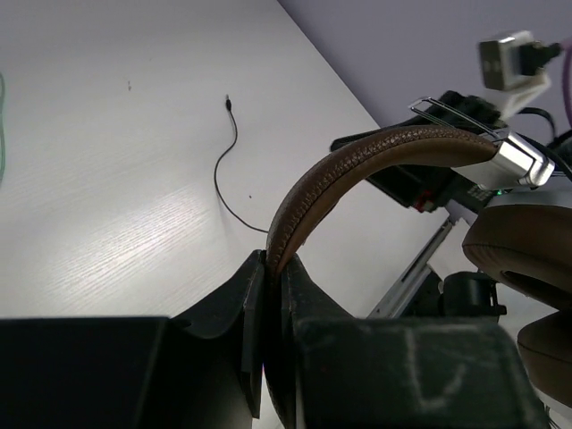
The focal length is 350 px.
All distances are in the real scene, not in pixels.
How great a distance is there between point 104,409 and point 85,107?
54.9 centimetres

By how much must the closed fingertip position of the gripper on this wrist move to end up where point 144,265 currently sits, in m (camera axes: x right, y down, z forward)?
(-0.173, 0.041, 0.283)

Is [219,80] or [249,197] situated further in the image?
[219,80]

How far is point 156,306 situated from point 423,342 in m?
0.43

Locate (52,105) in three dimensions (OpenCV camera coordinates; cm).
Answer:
(-31.3, -15.2, 45.9)

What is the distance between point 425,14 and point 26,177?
27.11 inches

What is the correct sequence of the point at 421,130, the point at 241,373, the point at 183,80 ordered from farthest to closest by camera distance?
the point at 183,80 > the point at 421,130 > the point at 241,373

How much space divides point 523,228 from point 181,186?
1.439ft

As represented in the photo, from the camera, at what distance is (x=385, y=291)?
1.959 ft

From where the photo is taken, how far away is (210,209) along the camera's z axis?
507mm

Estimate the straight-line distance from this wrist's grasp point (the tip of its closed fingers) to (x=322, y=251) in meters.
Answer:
0.43

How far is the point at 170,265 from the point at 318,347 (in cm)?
44.6

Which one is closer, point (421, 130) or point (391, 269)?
point (421, 130)

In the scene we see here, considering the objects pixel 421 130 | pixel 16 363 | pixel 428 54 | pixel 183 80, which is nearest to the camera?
pixel 16 363

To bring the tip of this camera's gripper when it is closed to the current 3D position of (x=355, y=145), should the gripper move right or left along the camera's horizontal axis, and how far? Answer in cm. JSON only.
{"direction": "right", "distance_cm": 3.1}

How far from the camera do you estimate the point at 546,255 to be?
0.446 feet

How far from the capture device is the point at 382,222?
0.67 m

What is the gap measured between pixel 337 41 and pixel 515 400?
849mm

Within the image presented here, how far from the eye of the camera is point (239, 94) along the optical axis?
62.6cm

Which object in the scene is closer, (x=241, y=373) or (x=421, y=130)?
(x=241, y=373)

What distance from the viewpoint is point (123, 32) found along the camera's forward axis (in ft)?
1.84

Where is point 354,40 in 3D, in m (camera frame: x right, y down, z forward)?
(0.141, -0.383, 0.744)

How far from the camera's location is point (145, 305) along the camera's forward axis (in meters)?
0.41

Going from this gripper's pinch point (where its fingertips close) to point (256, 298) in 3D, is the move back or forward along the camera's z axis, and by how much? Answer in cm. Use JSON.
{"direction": "back", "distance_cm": 5.5}

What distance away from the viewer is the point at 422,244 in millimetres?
693

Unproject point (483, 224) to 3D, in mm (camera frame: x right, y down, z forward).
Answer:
(90, 2, 161)

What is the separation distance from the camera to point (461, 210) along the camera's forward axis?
0.76 metres
